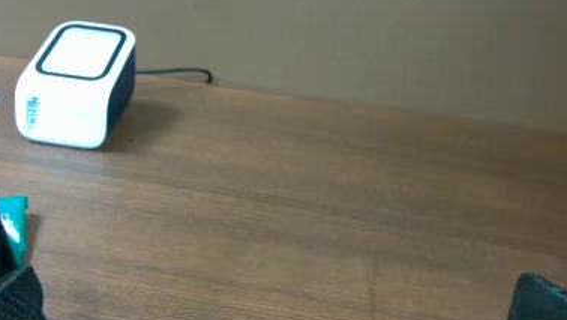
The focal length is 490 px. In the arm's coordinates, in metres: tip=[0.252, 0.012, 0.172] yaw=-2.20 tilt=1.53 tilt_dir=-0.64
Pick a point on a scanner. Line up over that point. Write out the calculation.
Scanner: pixel (77, 86)
Spot straight below the gripper: below the picture
Error right in the picture ≈ -0.173 m
Error up in the picture ≈ 0.345 m
Picture right, in the arm's axes = (cos(yaw), sin(yaw)) = (cos(-2.20), sin(-2.20)) = (-0.589, -0.808)
Picture up, in the arm's axes = (-sin(yaw), cos(yaw)) = (0.808, -0.589)
Move = error right × picture right + error up × picture up = -0.173 × (-0.589, -0.808) + 0.345 × (0.808, -0.589) = (0.381, -0.063) m
New position = tip + move = (0.252, 0.012) + (0.381, -0.063) = (0.633, -0.051) m
Distance to move = √(0.381² + (-0.063)²) = 0.386 m
Lined up before moving (within 0.02 m)? 0.386 ≥ 0.02, so no
